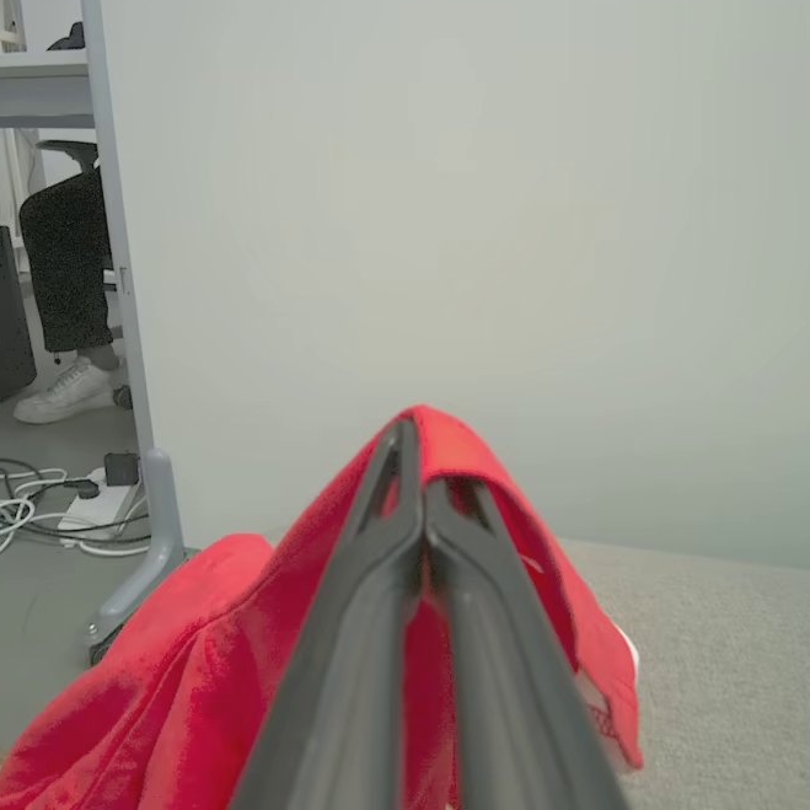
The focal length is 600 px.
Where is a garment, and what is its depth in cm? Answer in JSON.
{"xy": [63, 221], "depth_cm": 149.5}
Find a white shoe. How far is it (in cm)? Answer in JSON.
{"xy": [79, 390], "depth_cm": 165.6}
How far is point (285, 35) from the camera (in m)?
0.648
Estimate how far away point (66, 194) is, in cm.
146.7
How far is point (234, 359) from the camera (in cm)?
79.4
